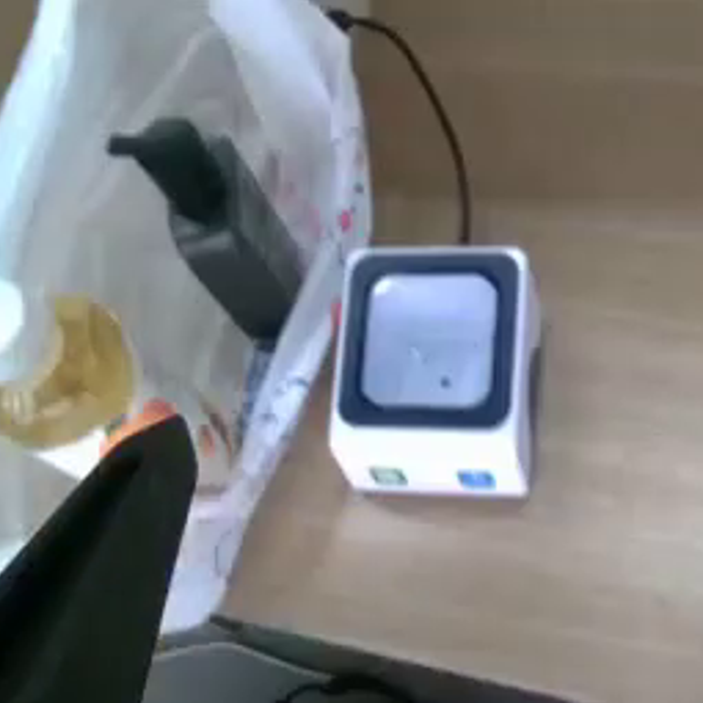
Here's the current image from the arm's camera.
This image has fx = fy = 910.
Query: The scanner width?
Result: 9.7 cm
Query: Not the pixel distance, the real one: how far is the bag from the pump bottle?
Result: 8.6 cm
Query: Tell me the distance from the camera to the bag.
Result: 42.5 cm
